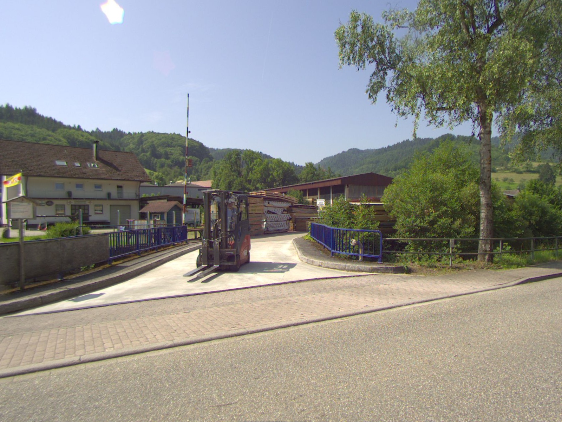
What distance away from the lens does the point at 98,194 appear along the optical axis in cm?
4804

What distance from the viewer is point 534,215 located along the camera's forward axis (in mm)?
41153

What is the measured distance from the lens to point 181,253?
510 inches

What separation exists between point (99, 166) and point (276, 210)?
31.5m

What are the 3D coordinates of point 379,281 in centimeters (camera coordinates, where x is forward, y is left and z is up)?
(813, -232, -159)

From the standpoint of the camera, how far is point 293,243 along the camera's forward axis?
14.9 m

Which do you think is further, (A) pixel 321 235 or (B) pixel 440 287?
(A) pixel 321 235

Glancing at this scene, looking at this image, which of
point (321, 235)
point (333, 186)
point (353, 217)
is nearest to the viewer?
point (321, 235)

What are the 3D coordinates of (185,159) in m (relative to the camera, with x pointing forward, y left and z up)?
(18.70, 5.15, 2.70)

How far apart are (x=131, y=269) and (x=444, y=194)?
1916cm

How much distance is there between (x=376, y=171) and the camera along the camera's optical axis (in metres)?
74.1

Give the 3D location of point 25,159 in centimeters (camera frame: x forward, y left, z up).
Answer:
(4345, 3238, 624)

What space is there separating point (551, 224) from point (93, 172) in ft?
194

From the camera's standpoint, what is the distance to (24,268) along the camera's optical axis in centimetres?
689

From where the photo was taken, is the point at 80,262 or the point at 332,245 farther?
the point at 332,245

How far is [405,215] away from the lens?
2466cm

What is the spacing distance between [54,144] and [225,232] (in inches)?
2011

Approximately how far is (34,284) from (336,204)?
16236mm

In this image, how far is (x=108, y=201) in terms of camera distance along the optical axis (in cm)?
4902

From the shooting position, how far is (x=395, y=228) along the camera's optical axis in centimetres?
2460

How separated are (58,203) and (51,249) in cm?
4483

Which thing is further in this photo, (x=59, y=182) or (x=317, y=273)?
(x=59, y=182)

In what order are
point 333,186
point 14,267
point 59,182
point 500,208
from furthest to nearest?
point 333,186 → point 59,182 → point 500,208 → point 14,267
